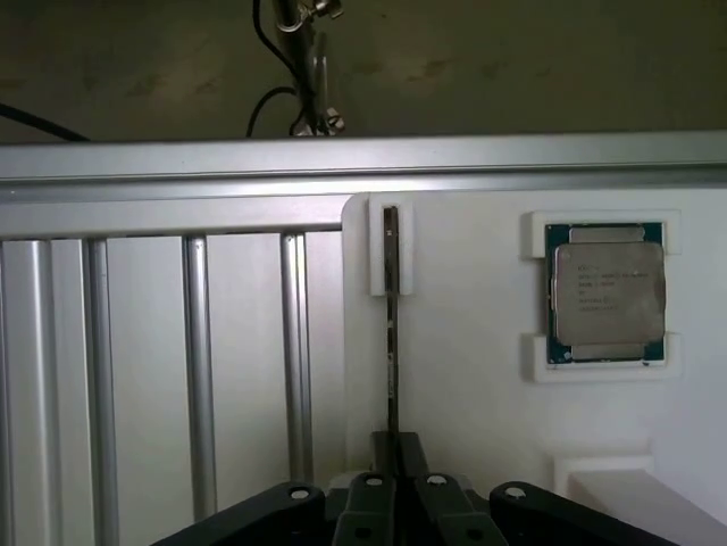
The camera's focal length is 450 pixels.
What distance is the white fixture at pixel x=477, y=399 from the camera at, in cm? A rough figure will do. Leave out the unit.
18
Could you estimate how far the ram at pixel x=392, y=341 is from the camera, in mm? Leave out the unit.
170
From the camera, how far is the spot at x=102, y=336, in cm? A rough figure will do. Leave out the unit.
18
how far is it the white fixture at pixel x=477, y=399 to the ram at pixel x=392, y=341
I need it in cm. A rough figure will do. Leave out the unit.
4
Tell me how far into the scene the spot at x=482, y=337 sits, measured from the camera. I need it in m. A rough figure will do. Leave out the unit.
0.18
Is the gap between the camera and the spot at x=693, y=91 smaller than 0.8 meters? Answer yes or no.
no
